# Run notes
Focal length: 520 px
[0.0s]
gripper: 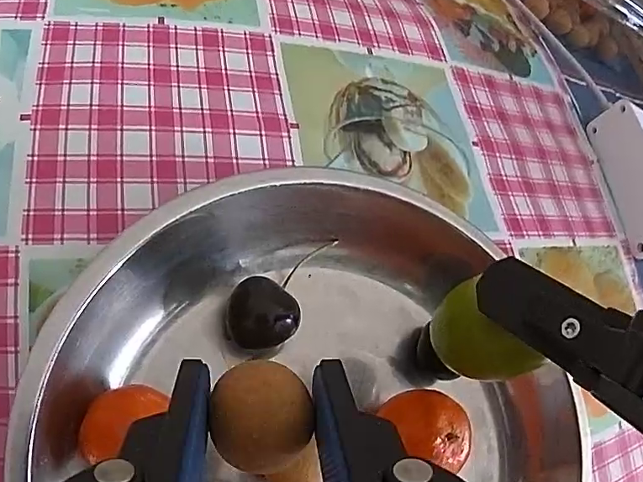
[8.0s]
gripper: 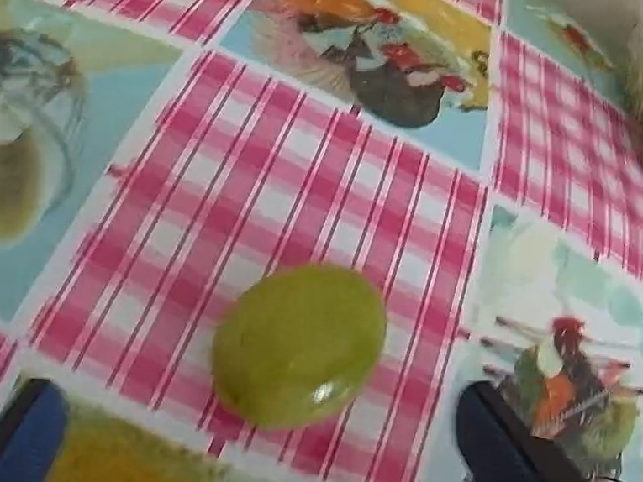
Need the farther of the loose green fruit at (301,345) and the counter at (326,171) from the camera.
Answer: The counter lies farther out.
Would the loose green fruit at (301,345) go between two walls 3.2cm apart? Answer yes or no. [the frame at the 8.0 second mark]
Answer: No
